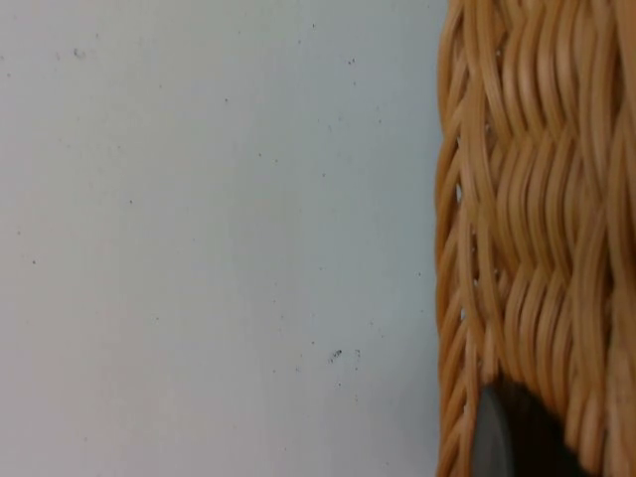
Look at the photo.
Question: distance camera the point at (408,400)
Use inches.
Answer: 11.0 inches

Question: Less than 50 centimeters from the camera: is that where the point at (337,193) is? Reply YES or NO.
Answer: YES

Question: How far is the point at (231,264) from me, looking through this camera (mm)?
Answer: 228 millimeters

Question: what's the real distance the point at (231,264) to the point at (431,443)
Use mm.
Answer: 136 millimeters

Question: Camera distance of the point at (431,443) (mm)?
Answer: 289 millimeters

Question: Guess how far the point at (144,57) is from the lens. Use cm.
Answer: 20.9 centimeters

